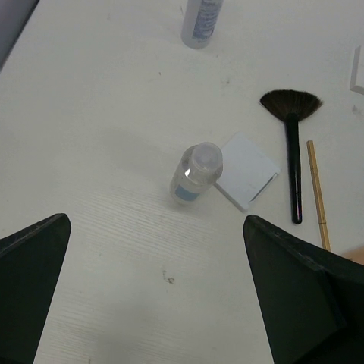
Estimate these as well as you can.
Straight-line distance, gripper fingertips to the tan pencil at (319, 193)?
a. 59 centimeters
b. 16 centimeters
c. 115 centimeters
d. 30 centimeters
d
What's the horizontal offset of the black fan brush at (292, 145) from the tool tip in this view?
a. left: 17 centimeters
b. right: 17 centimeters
b
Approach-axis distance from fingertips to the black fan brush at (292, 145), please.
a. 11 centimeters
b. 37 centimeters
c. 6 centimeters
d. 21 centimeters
d
